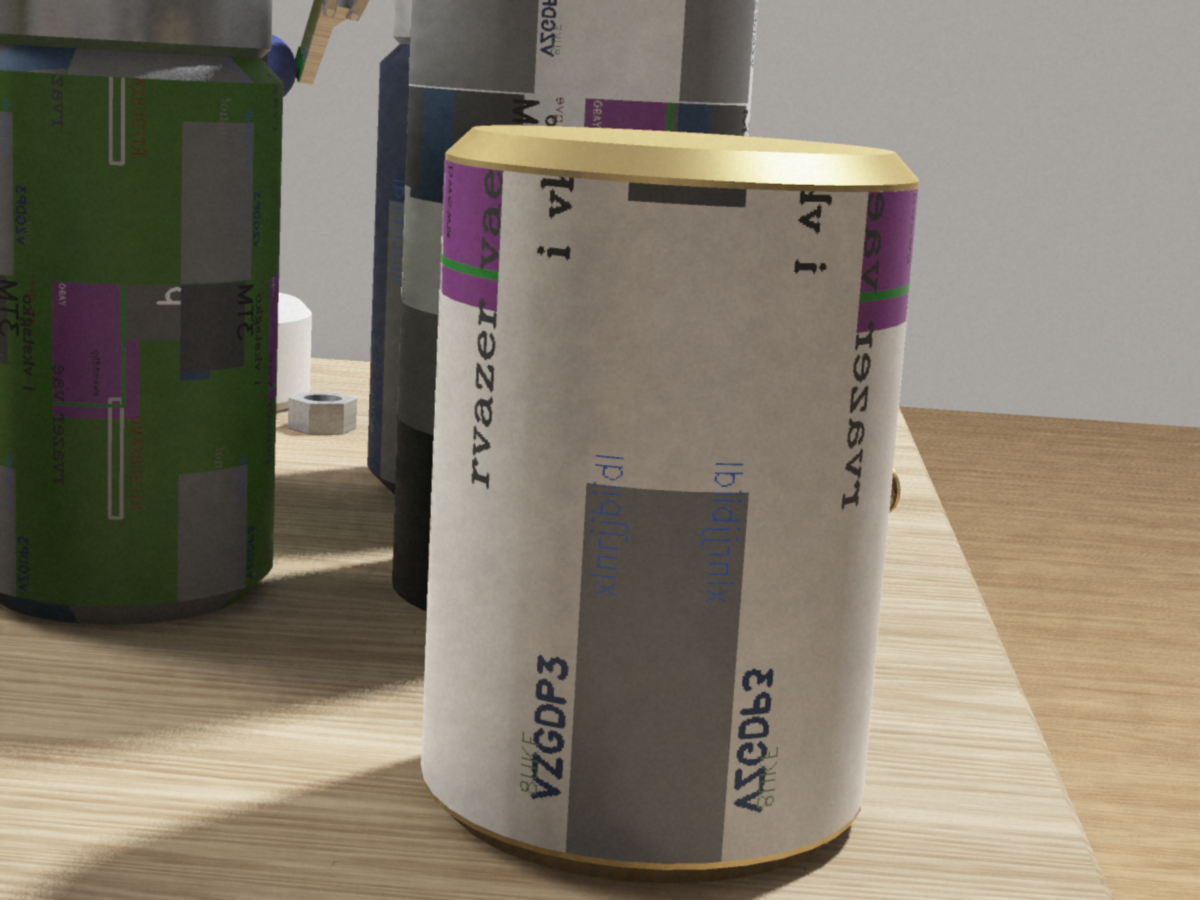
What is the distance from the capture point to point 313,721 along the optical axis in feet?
1.111

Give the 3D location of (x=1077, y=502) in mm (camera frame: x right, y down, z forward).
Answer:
(994, 109, 3843)

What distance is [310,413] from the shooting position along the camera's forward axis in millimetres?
589

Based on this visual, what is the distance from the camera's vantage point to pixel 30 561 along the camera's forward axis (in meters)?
0.380

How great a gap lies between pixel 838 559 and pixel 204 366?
0.160 meters

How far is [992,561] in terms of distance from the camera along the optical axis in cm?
332.3

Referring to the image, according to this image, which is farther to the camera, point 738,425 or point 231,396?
point 231,396

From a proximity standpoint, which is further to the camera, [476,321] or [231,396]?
[231,396]

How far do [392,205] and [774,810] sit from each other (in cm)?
25.9

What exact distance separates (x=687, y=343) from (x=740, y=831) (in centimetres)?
7.5

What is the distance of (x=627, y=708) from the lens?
27.0 centimetres

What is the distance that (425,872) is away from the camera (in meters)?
0.279

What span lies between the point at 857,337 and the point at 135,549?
177 mm

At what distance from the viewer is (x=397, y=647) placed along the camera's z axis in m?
0.384

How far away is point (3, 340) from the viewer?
37.4cm

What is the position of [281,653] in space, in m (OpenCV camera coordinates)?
(-0.065, 0.041, 0.376)

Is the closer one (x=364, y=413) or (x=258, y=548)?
(x=258, y=548)
